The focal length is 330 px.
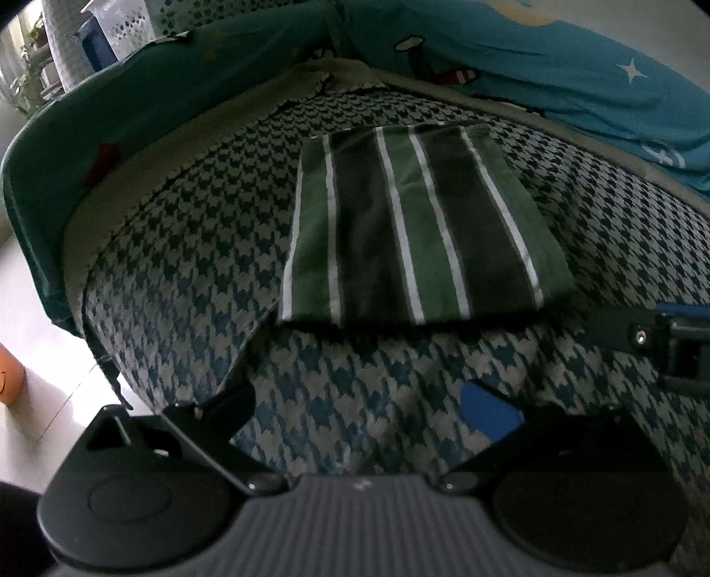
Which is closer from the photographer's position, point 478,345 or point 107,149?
point 478,345

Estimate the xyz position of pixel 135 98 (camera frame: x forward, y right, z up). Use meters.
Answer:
(0.257, -0.262, 0.239)

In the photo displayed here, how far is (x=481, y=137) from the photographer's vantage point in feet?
0.833

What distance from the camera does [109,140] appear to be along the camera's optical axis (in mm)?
255

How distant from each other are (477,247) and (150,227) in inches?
11.00

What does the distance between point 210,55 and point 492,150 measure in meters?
0.369

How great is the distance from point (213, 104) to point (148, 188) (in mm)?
157

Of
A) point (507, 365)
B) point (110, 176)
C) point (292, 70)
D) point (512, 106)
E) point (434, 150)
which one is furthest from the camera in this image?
point (292, 70)

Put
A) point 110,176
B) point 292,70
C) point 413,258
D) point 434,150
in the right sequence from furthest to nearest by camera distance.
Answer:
1. point 292,70
2. point 110,176
3. point 434,150
4. point 413,258

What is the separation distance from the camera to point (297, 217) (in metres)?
0.232

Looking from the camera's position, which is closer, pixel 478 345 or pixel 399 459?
pixel 399 459

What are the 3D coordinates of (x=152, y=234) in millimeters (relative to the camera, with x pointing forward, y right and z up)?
(254, -192, 65)

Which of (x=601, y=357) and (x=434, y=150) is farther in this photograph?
(x=434, y=150)

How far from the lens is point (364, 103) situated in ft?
1.303

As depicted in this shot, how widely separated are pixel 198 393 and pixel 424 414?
136 mm

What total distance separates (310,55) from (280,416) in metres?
0.551

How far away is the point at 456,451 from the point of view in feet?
0.501

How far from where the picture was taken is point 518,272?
0.608 ft

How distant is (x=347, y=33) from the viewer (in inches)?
17.05

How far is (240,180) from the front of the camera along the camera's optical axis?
291 mm

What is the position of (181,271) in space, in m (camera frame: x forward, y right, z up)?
(0.226, -0.138, 0.026)

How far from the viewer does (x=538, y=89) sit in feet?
1.136

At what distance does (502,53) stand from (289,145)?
342mm
